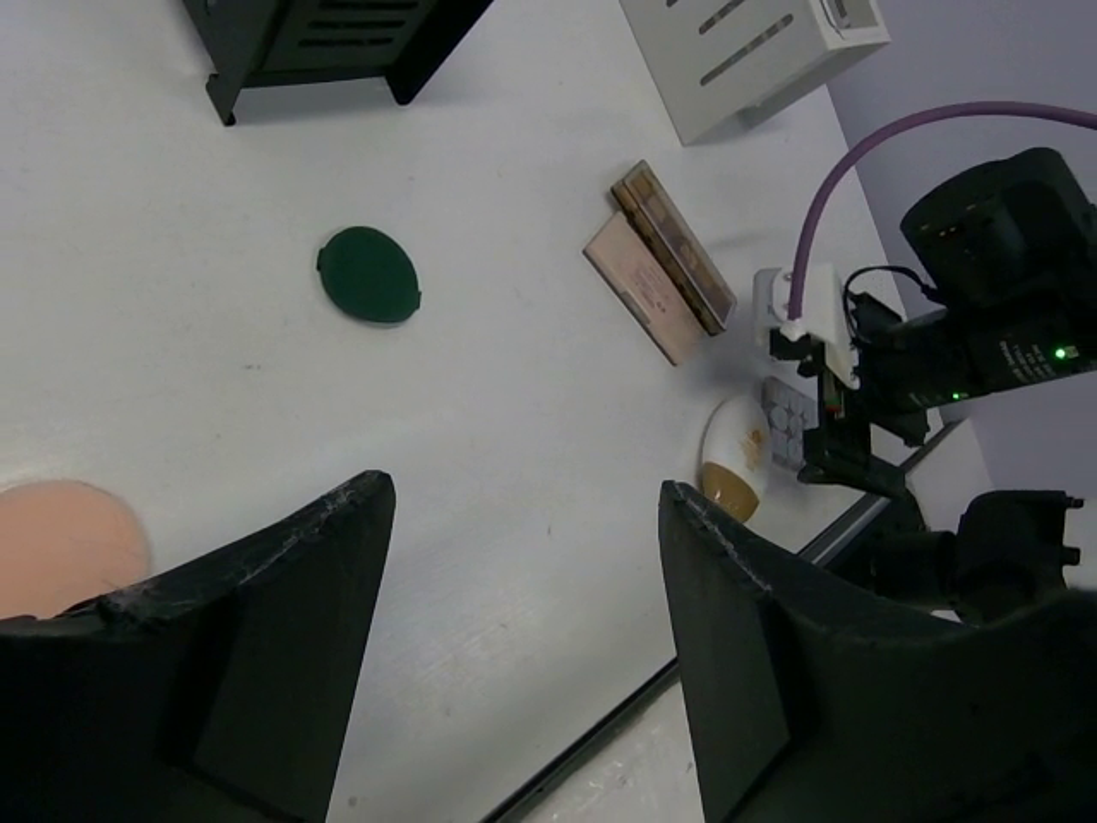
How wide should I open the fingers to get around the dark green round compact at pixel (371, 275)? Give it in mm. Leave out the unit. 54
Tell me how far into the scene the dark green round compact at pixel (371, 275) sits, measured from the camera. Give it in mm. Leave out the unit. 339
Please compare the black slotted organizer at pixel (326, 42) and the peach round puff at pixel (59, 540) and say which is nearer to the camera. peach round puff
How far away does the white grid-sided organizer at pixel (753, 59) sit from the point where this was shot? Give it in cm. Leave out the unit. 46.6
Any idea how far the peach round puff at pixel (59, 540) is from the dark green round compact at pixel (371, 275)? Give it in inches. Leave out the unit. 6.9
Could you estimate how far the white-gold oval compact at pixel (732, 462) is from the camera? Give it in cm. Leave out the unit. 45.6
